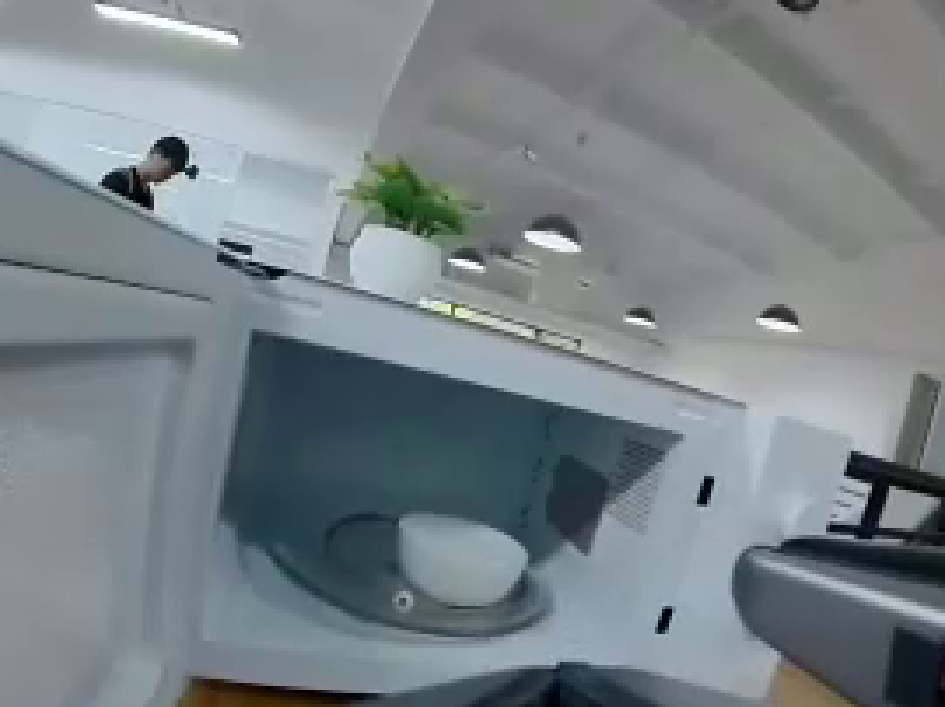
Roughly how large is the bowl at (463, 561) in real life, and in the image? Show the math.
True size ≈ 9.4 cm
Opposite edges: (395, 547), (521, 578)
Apparent size = √((521 − 395)² + (578 − 547)²) = 130 px
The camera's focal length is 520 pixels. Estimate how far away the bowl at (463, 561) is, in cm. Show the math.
Depth = focal length × true size / apparent size = 520 × 9.4 / 130 = 37.6 cm
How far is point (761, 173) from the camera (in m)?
4.732
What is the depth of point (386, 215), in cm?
32.9
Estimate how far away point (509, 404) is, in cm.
56.8
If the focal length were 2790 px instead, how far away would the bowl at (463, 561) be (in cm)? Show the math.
Depth = focal length × true size / apparent size = 2790 × 9.4 / 130 = 201.7 cm
